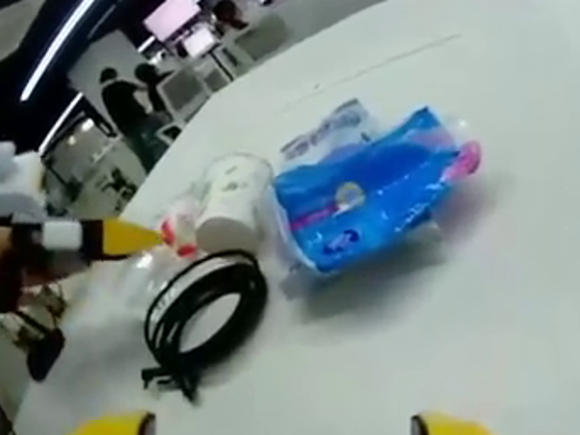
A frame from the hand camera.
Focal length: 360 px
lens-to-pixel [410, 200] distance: 0.197 m
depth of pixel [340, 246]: 0.185 m
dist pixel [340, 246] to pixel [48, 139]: 5.739 m
